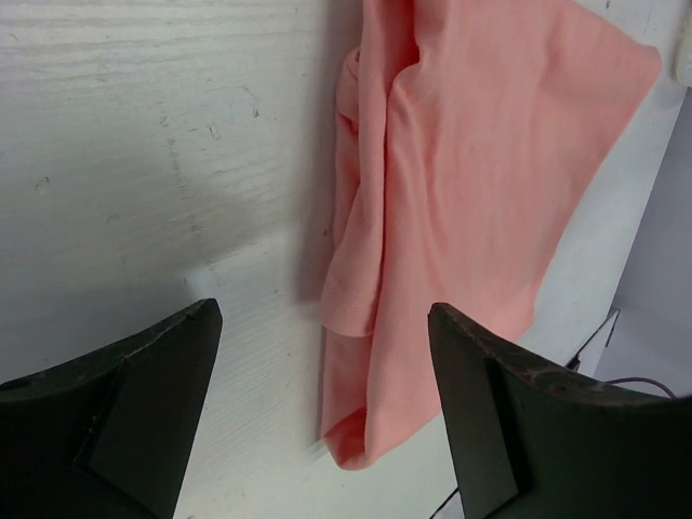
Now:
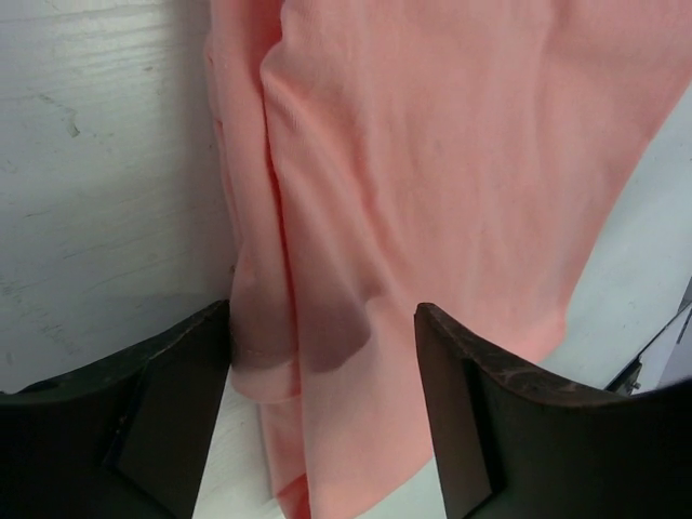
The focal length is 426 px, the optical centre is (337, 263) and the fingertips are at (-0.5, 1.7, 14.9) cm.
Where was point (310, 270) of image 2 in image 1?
[399, 228]
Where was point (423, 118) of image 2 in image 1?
[465, 127]
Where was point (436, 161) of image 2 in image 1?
[469, 160]
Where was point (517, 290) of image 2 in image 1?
[506, 272]
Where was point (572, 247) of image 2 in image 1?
[542, 241]
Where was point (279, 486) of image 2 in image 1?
[327, 426]
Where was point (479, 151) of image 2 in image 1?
[490, 156]
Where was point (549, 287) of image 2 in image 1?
[526, 274]
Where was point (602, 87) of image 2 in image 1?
[573, 116]
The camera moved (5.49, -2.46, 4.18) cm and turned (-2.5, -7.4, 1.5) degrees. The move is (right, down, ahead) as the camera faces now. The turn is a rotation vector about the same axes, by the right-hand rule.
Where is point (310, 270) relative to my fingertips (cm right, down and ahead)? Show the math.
Same point in image 1: (399, 228)
Lens distortion: small
Corrected for the turn = (399, 228) rotated by (2.5, 7.4, -1.5) degrees = (456, 206)
Shift in x = 456 - 310 = 146 px
Pixels from centre = 456 - 337 = 119 px
Depth = (focal length * move right - pixels from centre * move ahead) / shift = (426 * 5.49 - 119 * 4.18) / 146 = (2338.74 - 497.42) / 146 = 1841.32 / 146 = 12.6 cm
Right of the camera = (x - centre x) * depth / focal length = (310 - 337) * 12.6 / 426 = -0.8 cm
Down from the camera = (y - centre y) * depth / focal length = (270 - 263) * 12.6 / 426 = 0.2 cm
From the fingertips = (right, down, depth) - fingertips = (-0.8, 0.2, 12.6) - (-0.5, 1.7, 14.9) = (-0.3, -1.5, -2.3) cm
Between the fingers? no
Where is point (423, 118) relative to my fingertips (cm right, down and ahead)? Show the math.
Same point in image 1: (465, 127)
Lens distortion: small
Corrected for the turn = (465, 127) rotated by (2.5, 7.4, -1.5) degrees = (526, 95)
Shift in x = 526 - 423 = 103 px
Pixels from centre = 526 - 337 = 189 px
Depth = (focal length * move right - pixels from centre * move ahead) / shift = (426 * 5.49 - 189 * 4.18) / 103 = (2338.74 - 790.02) / 103 = 1548.72 / 103 = 15.0 cm
Right of the camera = (x - centre x) * depth / focal length = (423 - 337) * 15.0 / 426 = 3.0 cm
Down from the camera = (y - centre y) * depth / focal length = (118 - 263) * 15.0 / 426 = -5.1 cm
From the fingertips = (right, down, depth) - fingertips = (3.0, -5.1, 15.0) - (-0.5, 1.7, 14.9) = (3.5, -6.8, 0.1) cm
Between the fingers? no
